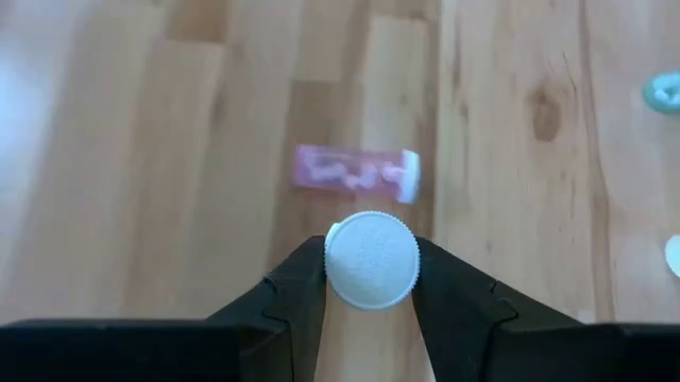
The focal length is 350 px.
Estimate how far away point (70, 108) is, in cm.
19.9
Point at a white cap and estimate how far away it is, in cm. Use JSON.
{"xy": [372, 245], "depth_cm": 9.6}
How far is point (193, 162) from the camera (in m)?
0.19
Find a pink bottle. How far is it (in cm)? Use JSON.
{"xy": [364, 173], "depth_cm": 19.0}
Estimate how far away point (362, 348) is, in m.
0.18
